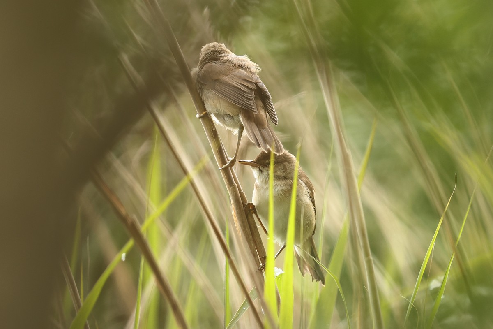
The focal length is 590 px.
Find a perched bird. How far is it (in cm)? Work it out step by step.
Position in the image: (284, 207)
Edge pixels: (263, 151), (323, 284)
Size in pixels = √((323 − 263)² + (284 − 151)²) = 146 px
Real size ≈ 11.5 cm
Distance = focal length × real size / size in pixels = 590 × 11.5 / 146 = 46.5 cm
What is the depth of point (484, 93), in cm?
39.0
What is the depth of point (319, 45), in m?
0.341
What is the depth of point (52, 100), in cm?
22.7
